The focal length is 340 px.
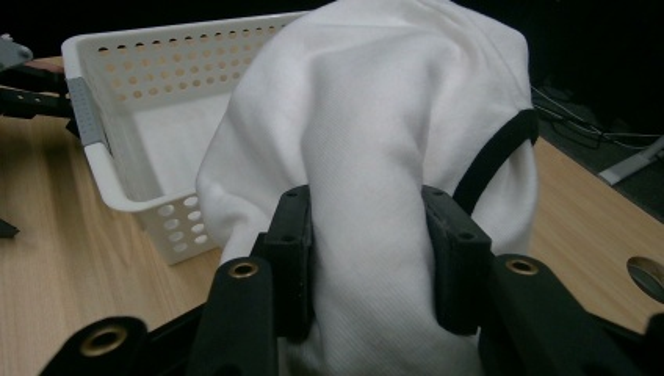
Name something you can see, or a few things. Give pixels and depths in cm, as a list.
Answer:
- white garment [376, 195]: 8.2 cm

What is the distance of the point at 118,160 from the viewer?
0.25 meters

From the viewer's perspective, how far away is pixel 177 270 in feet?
0.84

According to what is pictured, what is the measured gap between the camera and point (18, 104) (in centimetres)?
26.1

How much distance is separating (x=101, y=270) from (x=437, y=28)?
0.27 meters

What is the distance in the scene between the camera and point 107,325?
5.5 cm

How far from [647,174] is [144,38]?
2.12 metres

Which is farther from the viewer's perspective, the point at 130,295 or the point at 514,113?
the point at 130,295

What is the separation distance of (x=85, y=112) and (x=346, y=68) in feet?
0.71

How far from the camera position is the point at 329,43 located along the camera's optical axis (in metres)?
0.12

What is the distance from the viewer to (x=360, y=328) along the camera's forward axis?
0.241 feet

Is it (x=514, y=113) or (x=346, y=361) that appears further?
(x=514, y=113)

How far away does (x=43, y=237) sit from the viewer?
0.847ft

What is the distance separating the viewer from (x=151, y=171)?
0.31m

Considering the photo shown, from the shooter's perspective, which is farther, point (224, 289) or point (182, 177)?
point (182, 177)

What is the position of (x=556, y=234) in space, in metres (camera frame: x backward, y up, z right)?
(-0.335, -0.046, 0.223)

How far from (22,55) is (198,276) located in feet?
0.61

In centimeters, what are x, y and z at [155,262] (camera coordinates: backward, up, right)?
(-25.8, -5.7, -13.4)
